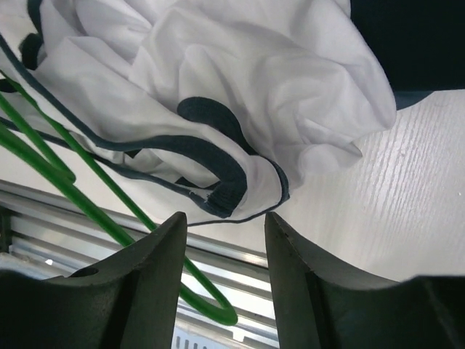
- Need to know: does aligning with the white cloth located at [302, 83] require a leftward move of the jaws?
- no
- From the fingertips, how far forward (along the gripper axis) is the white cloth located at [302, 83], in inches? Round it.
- ~3 inches
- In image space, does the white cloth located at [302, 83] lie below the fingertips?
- no
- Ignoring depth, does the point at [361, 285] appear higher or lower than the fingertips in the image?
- lower
